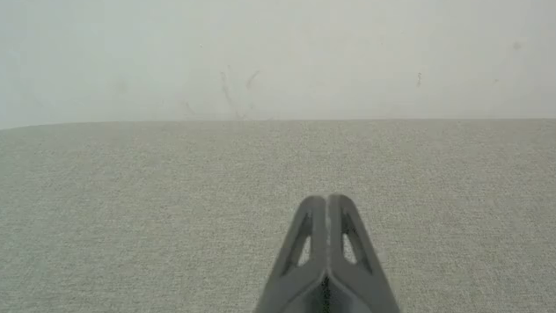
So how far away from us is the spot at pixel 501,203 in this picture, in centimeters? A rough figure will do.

29

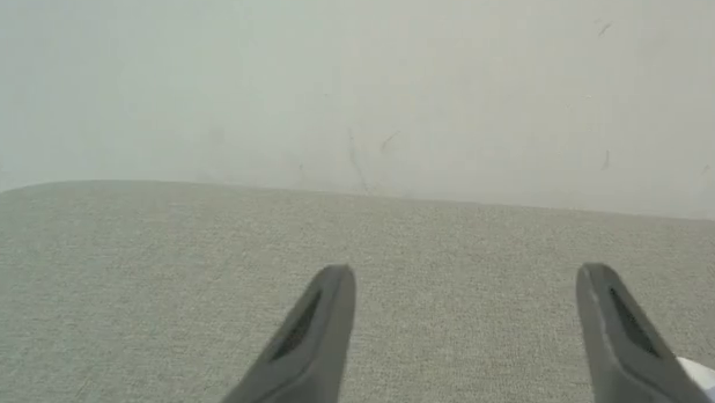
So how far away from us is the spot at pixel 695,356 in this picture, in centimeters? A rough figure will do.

26

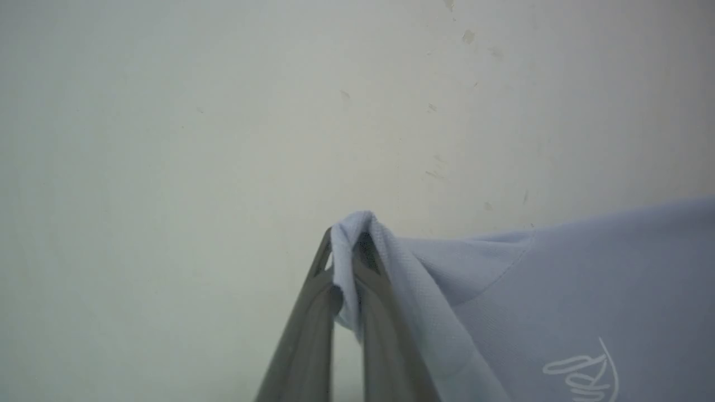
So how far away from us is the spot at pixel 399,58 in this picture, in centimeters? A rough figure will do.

38

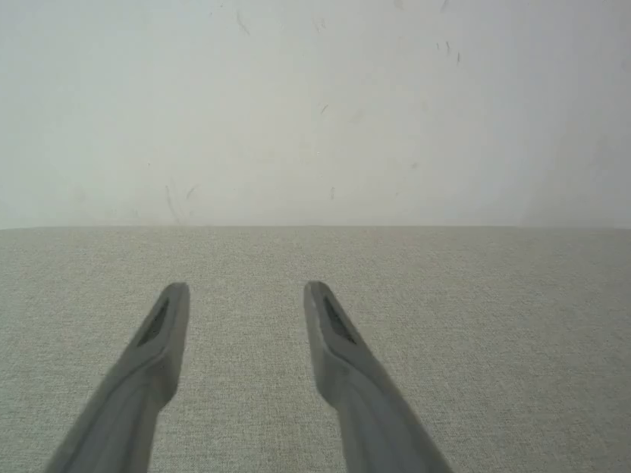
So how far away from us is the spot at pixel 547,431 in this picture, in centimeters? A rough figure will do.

23

